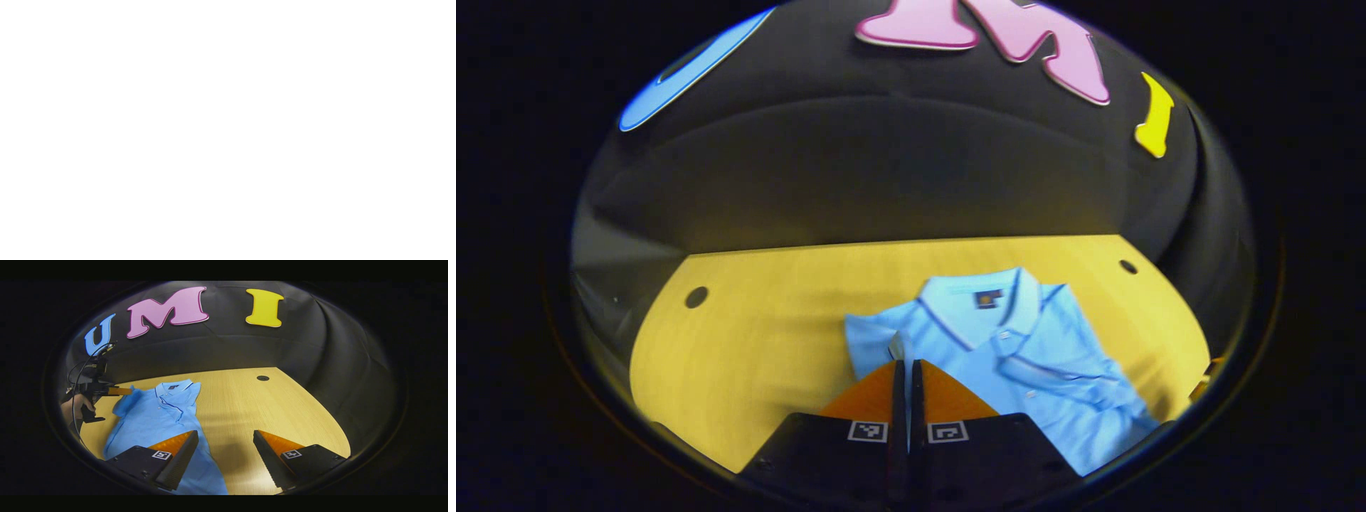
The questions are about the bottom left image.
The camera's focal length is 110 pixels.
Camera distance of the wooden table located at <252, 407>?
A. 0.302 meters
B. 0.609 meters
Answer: A
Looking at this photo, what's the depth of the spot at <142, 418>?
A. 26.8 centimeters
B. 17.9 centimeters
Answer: A
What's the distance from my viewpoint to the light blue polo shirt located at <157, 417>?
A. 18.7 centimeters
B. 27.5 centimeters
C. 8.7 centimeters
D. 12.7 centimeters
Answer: B
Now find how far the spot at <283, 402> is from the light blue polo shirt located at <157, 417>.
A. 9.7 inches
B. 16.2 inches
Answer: B
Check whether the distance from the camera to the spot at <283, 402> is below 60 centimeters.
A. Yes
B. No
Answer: A
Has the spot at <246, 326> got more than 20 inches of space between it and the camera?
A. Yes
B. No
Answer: B
